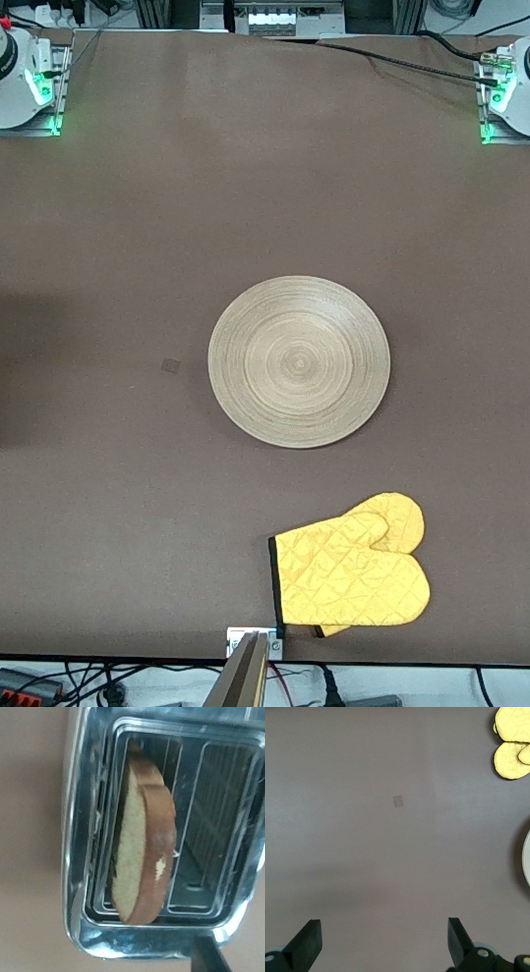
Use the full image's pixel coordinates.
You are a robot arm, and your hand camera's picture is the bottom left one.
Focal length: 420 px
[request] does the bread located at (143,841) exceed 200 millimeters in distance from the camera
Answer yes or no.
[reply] yes
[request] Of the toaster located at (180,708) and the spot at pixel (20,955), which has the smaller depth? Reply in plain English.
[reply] Of the toaster located at (180,708) and the spot at pixel (20,955), the one in front from the camera's view is the toaster located at (180,708).
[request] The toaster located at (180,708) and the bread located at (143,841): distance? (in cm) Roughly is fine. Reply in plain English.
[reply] distance from the toaster located at (180,708) to the bread located at (143,841) is roughly 9 centimeters
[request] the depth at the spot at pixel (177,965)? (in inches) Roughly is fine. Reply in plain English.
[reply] The camera is separated from the spot at pixel (177,965) by 25 inches.
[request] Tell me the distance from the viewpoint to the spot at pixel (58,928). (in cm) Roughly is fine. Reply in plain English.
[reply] The spot at pixel (58,928) has a depth from the camera of 56 centimeters.
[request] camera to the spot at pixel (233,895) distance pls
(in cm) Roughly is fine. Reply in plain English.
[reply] In this image, the depth of the spot at pixel (233,895) is roughly 35 centimeters.
